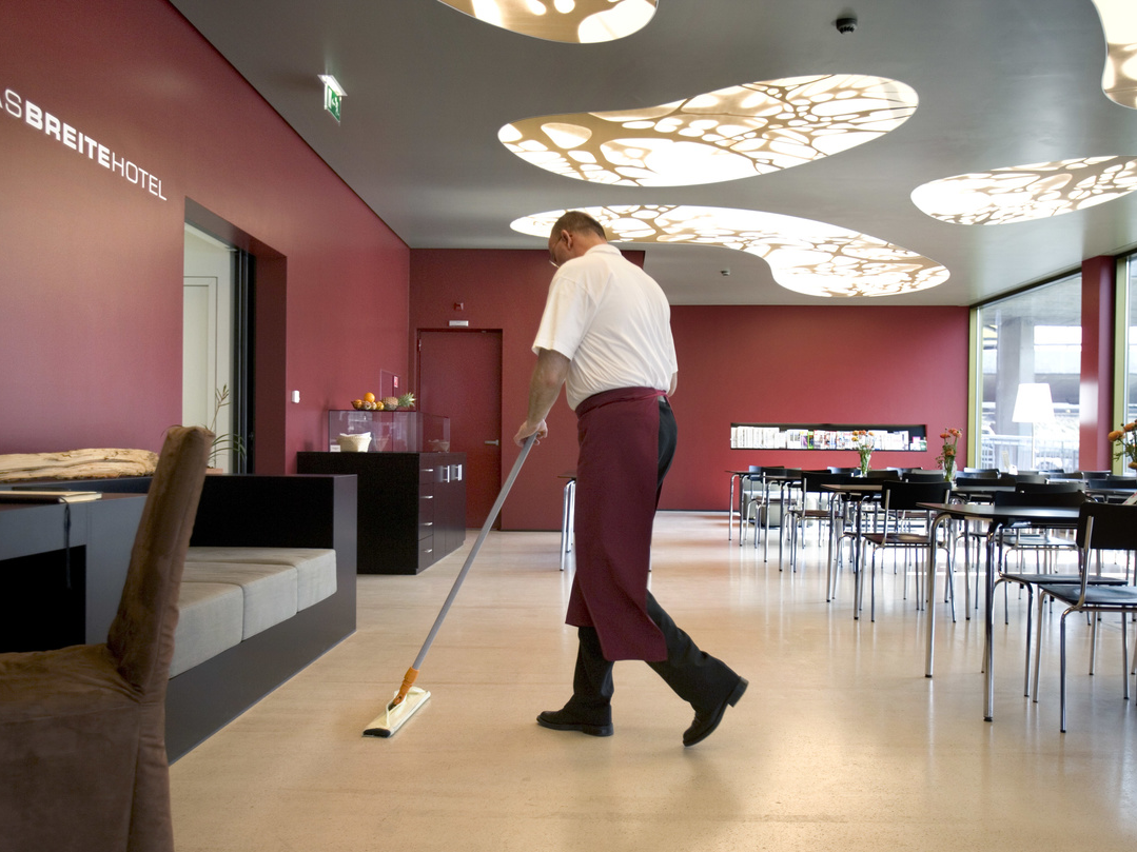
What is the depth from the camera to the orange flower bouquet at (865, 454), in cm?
663.9
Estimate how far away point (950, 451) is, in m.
5.22
